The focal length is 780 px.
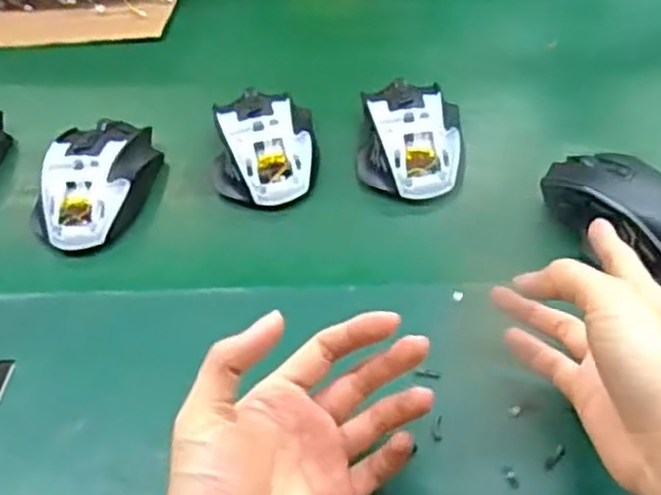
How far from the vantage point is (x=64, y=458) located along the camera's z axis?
0.421 metres

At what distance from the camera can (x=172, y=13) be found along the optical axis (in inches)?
27.97

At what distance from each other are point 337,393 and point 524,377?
0.353 feet

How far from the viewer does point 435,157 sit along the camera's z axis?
0.519m

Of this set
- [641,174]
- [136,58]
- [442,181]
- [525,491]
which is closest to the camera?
[525,491]

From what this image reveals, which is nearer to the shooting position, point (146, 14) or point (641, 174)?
point (641, 174)

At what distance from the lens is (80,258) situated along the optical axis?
53.5cm

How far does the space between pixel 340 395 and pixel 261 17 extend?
0.462 m

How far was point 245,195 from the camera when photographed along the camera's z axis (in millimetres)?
532

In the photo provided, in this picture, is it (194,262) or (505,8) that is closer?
(194,262)

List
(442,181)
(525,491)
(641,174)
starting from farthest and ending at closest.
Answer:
(442,181) > (641,174) > (525,491)

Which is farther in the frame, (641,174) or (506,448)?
(641,174)

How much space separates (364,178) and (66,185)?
0.201 m

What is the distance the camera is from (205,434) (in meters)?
0.321

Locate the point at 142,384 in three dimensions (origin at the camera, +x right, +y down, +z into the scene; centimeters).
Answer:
(-10.4, 7.5, 44.6)

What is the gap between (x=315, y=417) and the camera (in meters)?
0.366

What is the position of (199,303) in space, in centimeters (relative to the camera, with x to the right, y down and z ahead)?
(-7.7, 3.2, 47.0)

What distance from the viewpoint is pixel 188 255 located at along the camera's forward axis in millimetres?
529

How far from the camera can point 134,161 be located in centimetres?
54.3

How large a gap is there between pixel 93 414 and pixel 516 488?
0.744ft

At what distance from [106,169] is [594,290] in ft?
1.138

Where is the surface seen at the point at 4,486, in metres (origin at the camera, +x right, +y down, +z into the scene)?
(-0.164, 0.120, 0.414)

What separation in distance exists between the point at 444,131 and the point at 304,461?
0.257 metres
